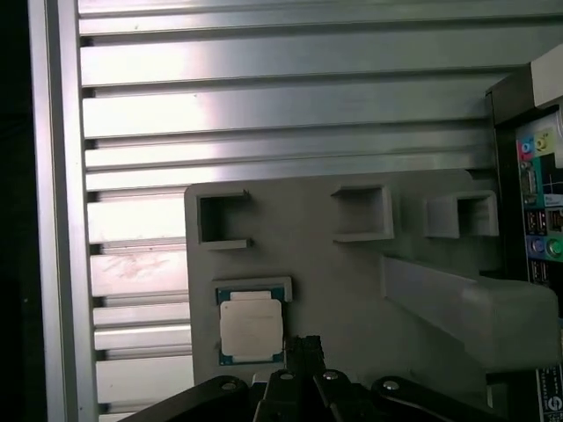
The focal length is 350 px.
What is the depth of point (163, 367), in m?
0.260
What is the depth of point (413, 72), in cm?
27.0
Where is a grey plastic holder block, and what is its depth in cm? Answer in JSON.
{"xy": [478, 214], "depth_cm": 23.4}
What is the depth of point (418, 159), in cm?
26.9
